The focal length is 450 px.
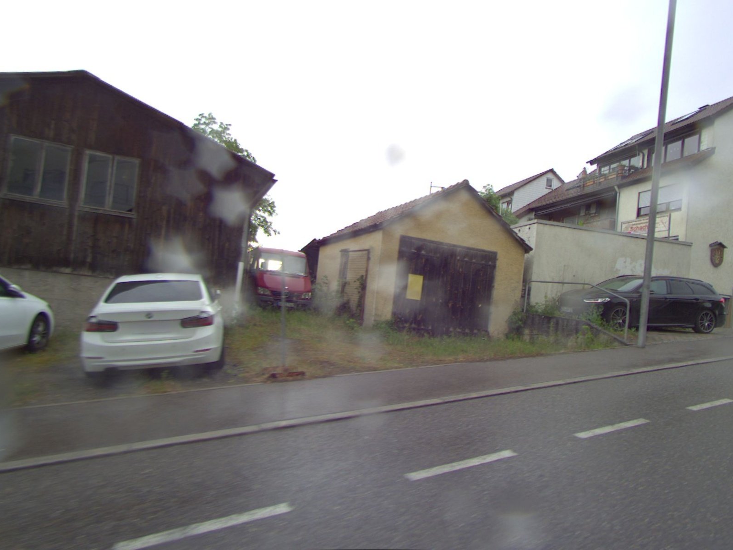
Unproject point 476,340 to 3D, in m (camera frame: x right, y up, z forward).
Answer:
(2.66, -1.52, 10.81)

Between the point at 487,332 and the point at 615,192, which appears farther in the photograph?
the point at 615,192

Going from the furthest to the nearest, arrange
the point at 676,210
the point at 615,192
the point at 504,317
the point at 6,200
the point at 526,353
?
the point at 615,192, the point at 676,210, the point at 504,317, the point at 6,200, the point at 526,353

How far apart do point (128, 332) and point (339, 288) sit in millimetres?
8203

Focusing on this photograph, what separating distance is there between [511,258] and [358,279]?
4.54 meters

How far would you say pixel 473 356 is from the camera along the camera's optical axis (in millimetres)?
7883

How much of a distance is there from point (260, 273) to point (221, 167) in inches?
165

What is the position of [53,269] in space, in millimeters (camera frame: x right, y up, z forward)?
(-6525, 113, 9535)

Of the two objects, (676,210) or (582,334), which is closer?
(582,334)

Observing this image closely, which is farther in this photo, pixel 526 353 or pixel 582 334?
pixel 582 334

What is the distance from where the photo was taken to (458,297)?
1241cm

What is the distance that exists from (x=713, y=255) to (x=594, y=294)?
51.5 ft

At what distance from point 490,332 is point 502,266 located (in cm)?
182

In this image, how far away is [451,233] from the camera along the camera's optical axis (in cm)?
1230

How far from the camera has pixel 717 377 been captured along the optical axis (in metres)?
6.75

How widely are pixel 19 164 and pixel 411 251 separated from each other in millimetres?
11660

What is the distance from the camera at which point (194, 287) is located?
21.6 ft

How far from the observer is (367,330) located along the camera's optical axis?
10955mm

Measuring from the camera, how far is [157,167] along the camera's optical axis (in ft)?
33.3

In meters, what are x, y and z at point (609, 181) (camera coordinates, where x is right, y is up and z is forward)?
(14.26, 5.28, 26.26)

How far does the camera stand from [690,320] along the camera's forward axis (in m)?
12.2

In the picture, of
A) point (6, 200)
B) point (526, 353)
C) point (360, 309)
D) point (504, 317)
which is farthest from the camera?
point (504, 317)

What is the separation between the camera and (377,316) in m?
11.4
